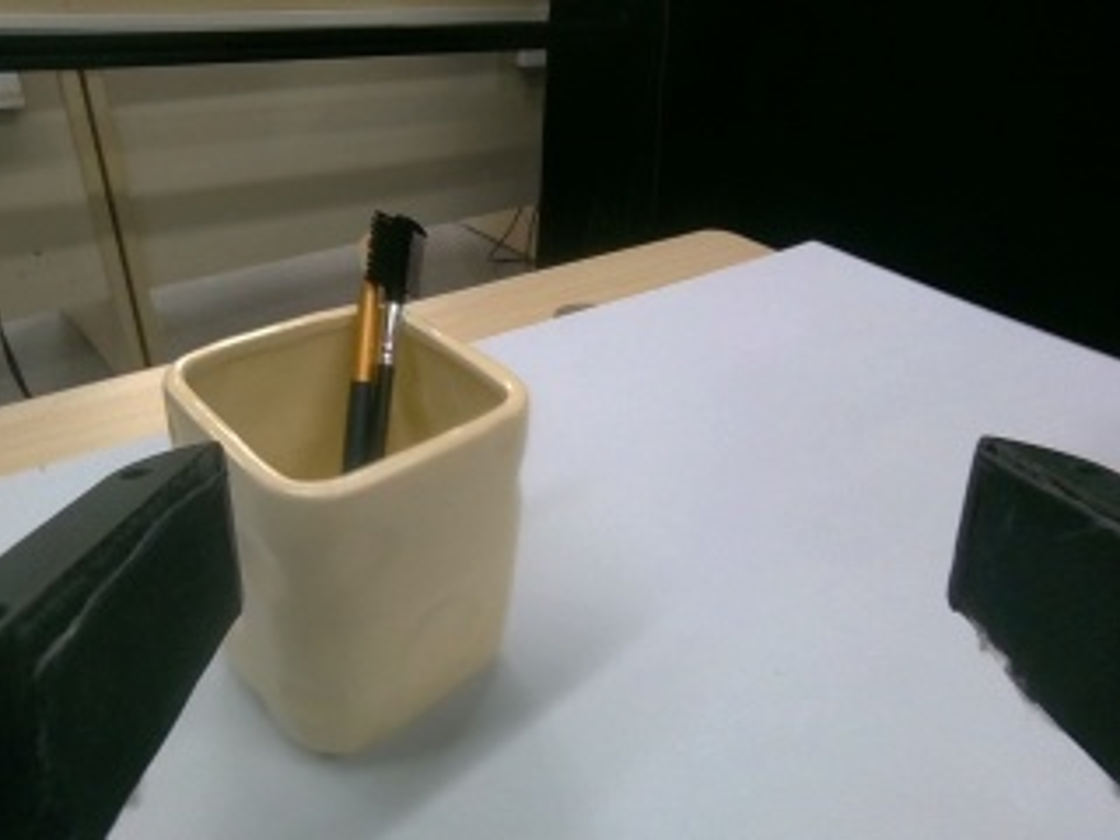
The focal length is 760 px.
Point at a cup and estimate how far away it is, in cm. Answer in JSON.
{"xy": [376, 544], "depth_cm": 18.8}
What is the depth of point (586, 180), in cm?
145.8
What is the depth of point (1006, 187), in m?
0.981
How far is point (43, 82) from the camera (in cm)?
115.4
